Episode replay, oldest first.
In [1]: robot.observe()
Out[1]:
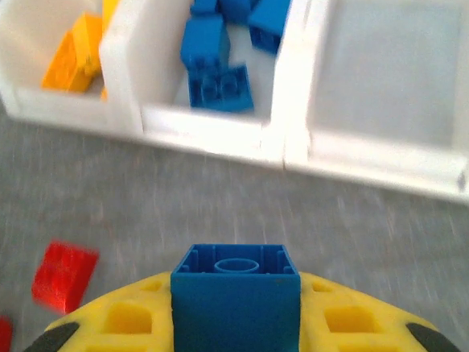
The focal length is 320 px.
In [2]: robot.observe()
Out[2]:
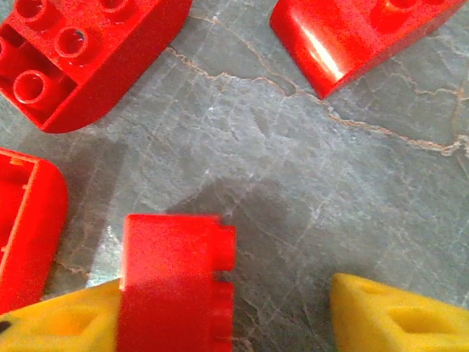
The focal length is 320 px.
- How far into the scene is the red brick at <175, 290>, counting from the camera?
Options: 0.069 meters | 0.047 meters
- 0.069 meters
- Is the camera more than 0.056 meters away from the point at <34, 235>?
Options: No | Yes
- Yes
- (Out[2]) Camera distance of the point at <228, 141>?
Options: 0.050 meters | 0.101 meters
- 0.101 meters
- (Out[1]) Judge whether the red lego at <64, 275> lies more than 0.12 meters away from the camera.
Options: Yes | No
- Yes
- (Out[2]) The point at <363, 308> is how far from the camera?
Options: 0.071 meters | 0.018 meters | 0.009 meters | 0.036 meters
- 0.071 meters
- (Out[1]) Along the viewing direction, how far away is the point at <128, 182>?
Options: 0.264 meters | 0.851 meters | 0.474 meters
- 0.264 meters
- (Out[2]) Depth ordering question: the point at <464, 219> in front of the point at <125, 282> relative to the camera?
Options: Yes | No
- No
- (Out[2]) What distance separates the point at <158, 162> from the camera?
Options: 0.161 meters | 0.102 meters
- 0.102 meters
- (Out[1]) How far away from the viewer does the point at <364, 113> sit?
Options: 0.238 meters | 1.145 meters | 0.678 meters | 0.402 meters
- 0.238 meters
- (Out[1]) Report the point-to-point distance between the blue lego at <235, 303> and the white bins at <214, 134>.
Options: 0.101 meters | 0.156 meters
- 0.156 meters
